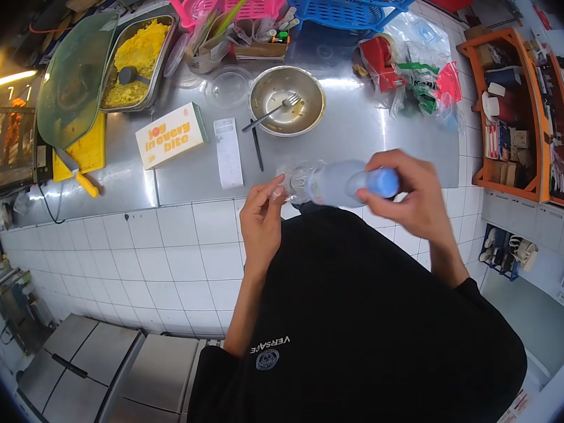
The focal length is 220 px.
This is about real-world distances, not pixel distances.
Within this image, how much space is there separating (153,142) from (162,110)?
137 mm

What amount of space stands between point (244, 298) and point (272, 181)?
0.203 meters

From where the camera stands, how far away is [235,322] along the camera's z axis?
13.76 inches

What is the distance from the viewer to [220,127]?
1.656ft

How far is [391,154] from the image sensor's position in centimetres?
19.4

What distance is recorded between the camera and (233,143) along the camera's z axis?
0.522m

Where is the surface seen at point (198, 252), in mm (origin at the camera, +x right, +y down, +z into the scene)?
(-613, 298, 1492)

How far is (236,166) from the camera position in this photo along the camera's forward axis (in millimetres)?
530

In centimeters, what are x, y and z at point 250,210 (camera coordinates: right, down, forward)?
(-4.8, -0.1, 33.0)

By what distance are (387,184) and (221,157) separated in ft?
1.404

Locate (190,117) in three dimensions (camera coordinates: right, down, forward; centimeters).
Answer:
(-21.8, -22.3, 44.6)

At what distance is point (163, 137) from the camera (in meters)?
0.455

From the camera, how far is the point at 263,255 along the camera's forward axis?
0.330 meters

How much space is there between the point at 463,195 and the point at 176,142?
226.7 centimetres

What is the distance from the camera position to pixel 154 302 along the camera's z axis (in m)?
1.548

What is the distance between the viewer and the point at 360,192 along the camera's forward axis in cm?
22.3

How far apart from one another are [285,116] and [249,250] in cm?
36.0
